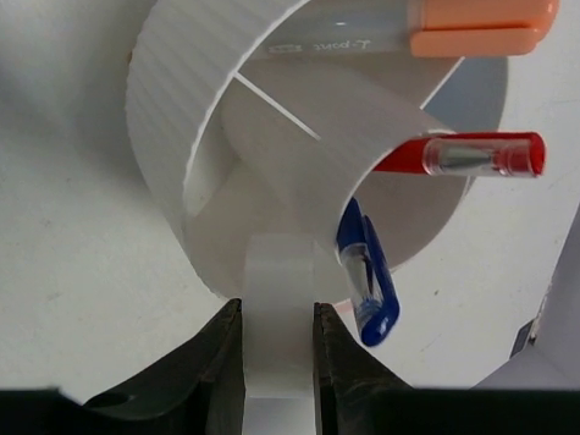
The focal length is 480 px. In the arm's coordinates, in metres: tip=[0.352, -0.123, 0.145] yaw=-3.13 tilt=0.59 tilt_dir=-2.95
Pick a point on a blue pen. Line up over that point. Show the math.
Blue pen: at (374, 297)
Spot straight below the gripper: (136, 132)
Offset right in the image ≈ 0.017 m
Offset up in the image ≈ 0.017 m (measured parallel to the ground, though from here the point appears below the landing spot)
Image right, in the arm's axes = (cos(yaw), sin(yaw)) = (cos(-3.13), sin(-3.13)) = (-1.000, -0.012)
Image up, in the arm's axes = (-sin(yaw), cos(yaw)) = (0.012, -1.000)
Move = offset right × image right + offset up × image up = 0.017 × (-1.000, -0.012) + 0.017 × (0.012, -1.000) = (-0.017, -0.017) m
New position = tip + move = (0.352, -0.123) + (-0.017, -0.017) = (0.335, -0.140) m
Distance to move = √((-0.017)² + (-0.017)²) = 0.024 m
Lined up to begin with (within 0.02 m)? 0.024 ≥ 0.02, so no
